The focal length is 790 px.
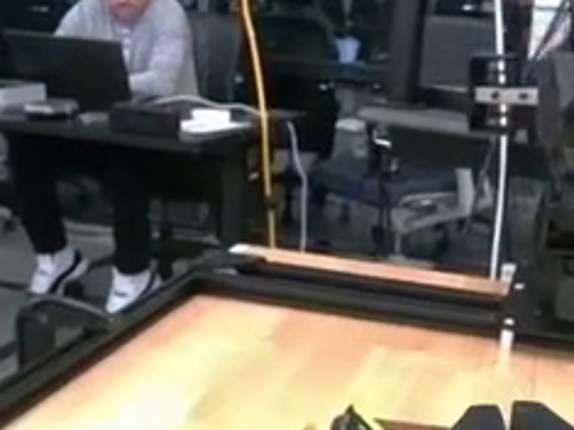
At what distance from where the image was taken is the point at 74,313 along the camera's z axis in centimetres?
66.9

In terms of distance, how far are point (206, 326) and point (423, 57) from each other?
617mm

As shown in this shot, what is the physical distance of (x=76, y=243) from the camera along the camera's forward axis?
3416 mm

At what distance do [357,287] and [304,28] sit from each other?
9.671ft

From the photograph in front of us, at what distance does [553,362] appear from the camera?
2.190 ft

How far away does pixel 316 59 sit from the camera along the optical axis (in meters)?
3.615

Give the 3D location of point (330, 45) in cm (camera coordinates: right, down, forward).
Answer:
(20.7, -73.6, 358.7)

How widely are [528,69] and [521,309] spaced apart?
25.8 cm

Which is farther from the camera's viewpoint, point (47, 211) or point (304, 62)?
point (304, 62)

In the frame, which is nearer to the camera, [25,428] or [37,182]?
[25,428]

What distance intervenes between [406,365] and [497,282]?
24.7 cm

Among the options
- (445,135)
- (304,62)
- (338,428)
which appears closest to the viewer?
(338,428)

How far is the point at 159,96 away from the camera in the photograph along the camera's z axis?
2.695 metres

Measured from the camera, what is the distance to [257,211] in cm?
250.8

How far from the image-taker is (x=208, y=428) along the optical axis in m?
0.548

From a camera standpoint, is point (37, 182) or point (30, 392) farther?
point (37, 182)

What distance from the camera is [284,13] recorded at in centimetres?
364.0

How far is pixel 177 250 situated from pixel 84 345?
2536 mm

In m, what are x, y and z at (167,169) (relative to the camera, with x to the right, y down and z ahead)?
(-0.343, -0.128, 2.502)

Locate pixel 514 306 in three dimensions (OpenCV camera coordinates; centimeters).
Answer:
(21.5, 8.6, 72.6)

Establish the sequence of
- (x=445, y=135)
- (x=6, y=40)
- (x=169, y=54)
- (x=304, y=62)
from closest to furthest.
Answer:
(x=445, y=135) → (x=6, y=40) → (x=169, y=54) → (x=304, y=62)

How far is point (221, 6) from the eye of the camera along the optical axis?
11.594 feet

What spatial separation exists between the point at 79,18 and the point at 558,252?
248.9 cm
